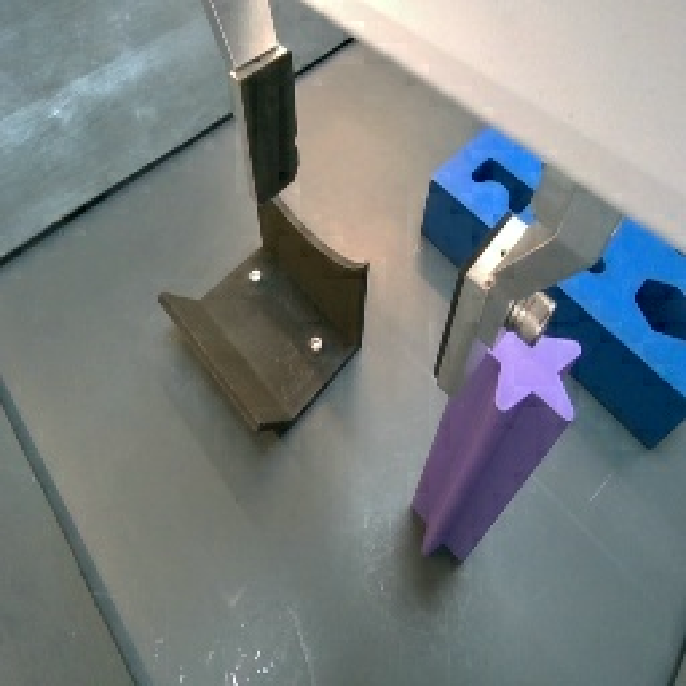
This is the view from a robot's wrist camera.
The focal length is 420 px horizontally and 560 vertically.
Find the distance between the surface at [494, 81] and the surface at [20, 301].
Answer: Approx. 41.9 cm
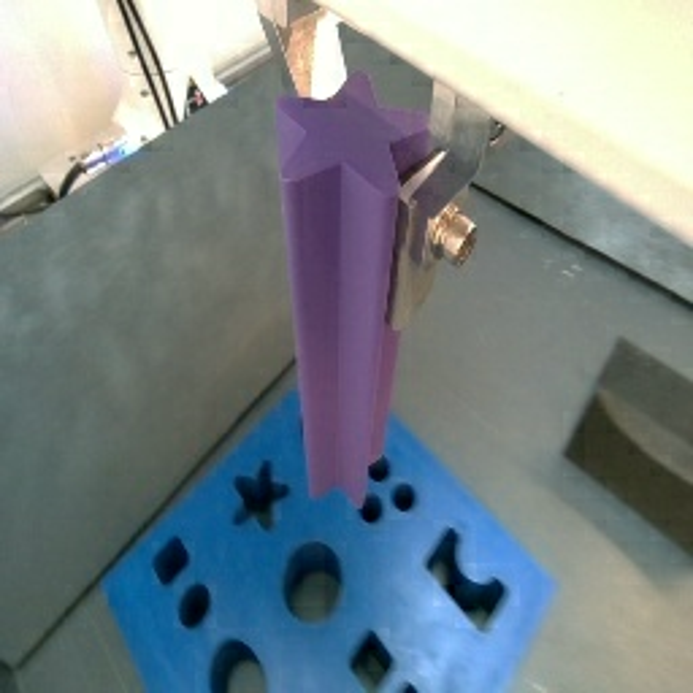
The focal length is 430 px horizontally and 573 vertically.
Find the distance between the surface at [632, 345] and the surface at [236, 161].
Answer: Approx. 41.1 cm
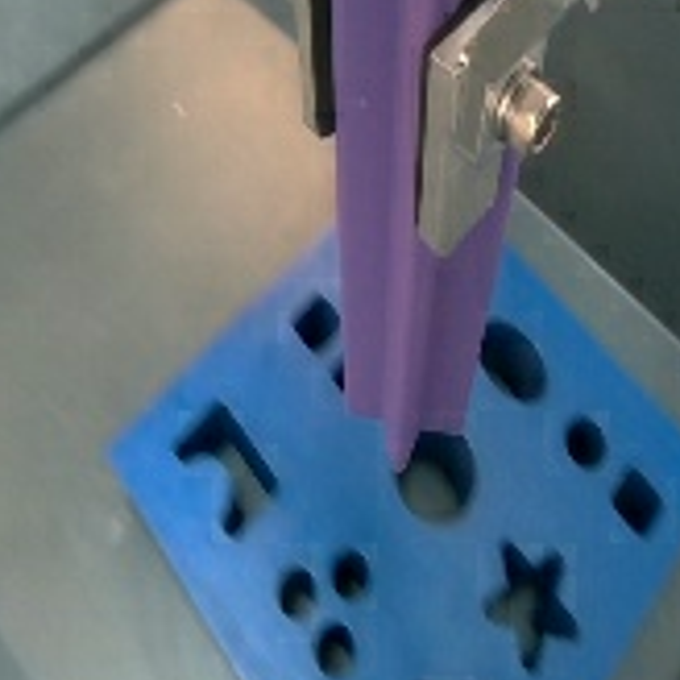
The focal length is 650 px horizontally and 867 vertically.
Find the distance between the surface at [449, 97] and the surface at [35, 317].
Answer: Approx. 37.9 cm
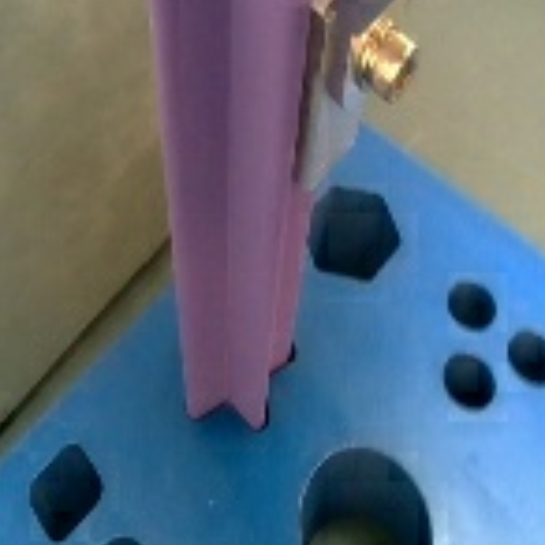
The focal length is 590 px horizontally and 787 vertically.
Find the distance between the surface at [1, 195] and the surface at [543, 266].
Answer: Approx. 23.9 cm
